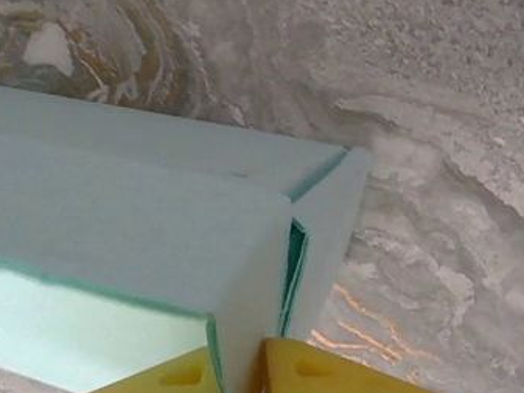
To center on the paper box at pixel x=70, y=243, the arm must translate left.
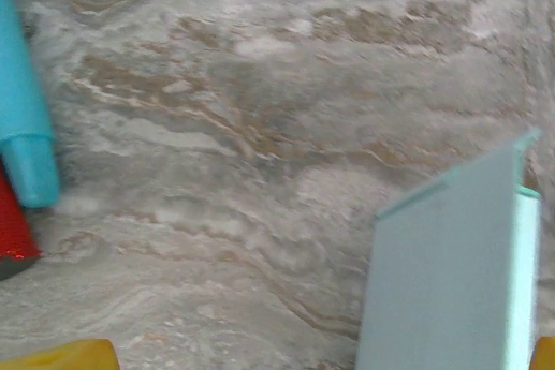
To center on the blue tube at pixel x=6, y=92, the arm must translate left.
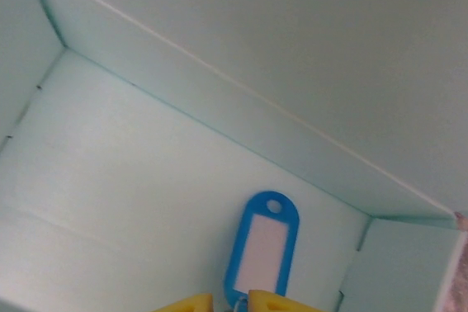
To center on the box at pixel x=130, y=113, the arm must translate left.
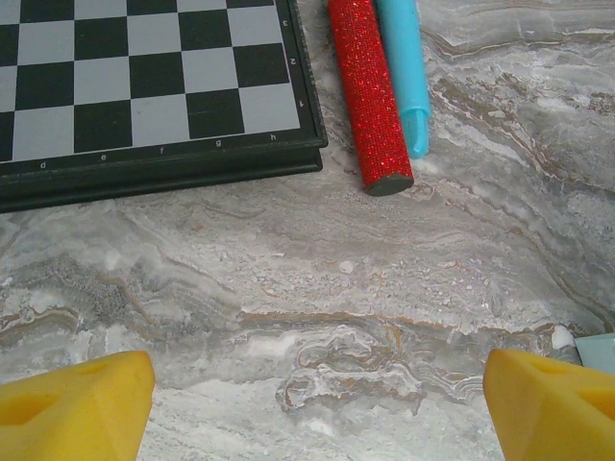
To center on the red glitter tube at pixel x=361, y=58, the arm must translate right.
